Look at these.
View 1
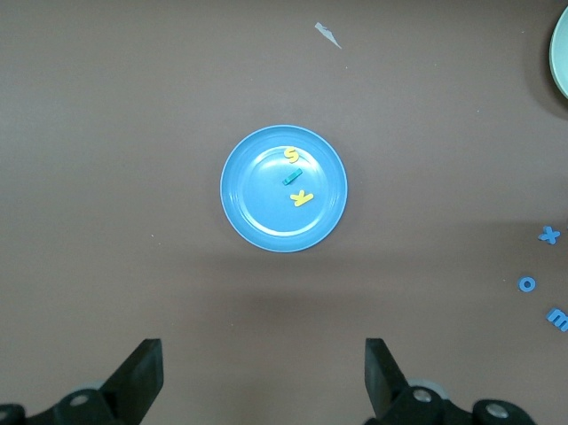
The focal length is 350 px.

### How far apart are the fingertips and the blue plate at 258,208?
15.7 inches.

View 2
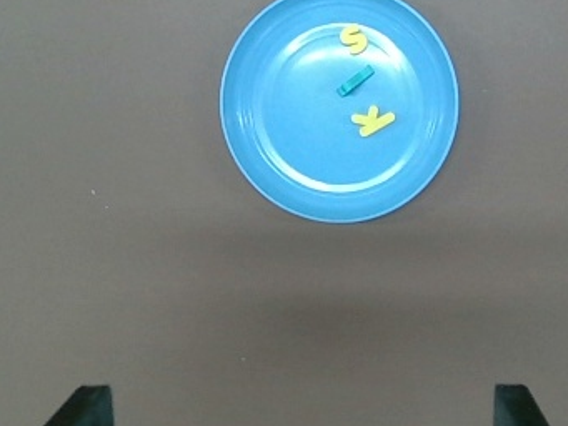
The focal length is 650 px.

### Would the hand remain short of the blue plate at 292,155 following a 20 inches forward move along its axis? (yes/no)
No.

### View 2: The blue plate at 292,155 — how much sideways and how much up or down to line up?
Left: 1.5 inches and up: 1.1 inches.

